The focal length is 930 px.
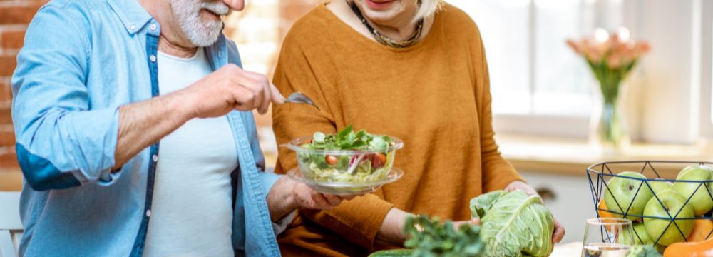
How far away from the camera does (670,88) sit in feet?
10.8

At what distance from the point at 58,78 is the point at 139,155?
0.24 metres

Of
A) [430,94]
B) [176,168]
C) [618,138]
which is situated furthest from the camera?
[618,138]

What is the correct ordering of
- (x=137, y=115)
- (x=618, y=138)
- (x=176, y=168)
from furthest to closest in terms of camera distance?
(x=618, y=138) → (x=176, y=168) → (x=137, y=115)

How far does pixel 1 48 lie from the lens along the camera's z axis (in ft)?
9.88

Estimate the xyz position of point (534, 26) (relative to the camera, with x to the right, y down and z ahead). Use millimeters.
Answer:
(679, -391, 3545)

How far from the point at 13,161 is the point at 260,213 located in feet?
4.75

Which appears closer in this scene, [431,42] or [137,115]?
[137,115]

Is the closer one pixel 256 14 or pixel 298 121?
pixel 298 121

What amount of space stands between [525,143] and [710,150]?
652 millimetres

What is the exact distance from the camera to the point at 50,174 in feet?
5.04

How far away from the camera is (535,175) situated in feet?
10.6

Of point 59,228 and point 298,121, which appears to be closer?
point 59,228

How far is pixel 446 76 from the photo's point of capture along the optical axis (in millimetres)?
2238

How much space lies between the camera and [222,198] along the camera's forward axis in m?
1.93

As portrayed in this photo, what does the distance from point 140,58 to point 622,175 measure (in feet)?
3.07

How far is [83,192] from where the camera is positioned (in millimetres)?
1743

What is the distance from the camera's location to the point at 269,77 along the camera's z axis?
11.5ft

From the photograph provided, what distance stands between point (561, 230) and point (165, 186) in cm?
80

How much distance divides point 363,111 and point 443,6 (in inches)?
16.4

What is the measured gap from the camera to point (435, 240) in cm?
118

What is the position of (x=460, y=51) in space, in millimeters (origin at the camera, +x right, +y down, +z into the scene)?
(257, -189, 2285)

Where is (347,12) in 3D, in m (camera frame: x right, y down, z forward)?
(-0.02, -0.27, 2.20)
